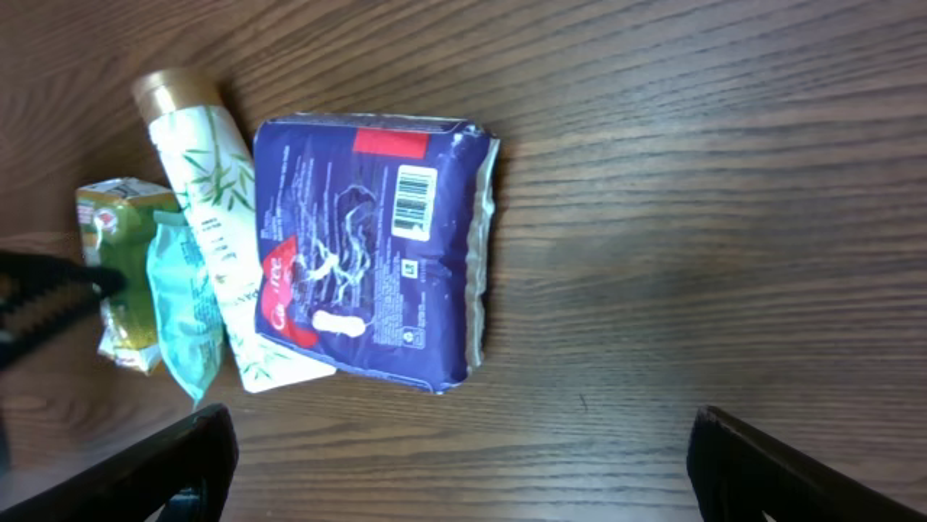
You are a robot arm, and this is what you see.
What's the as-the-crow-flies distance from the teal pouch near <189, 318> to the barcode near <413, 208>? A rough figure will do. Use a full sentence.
As the crow flies, the teal pouch near <189, 318> to the barcode near <413, 208> is 7 inches.
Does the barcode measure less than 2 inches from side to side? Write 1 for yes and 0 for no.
1
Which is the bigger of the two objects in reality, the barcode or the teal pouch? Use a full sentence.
The larger object between the barcode and the teal pouch turns out to be the teal pouch.
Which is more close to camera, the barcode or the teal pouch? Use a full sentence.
Between the barcode and the teal pouch, the one closer to the camera is the barcode.
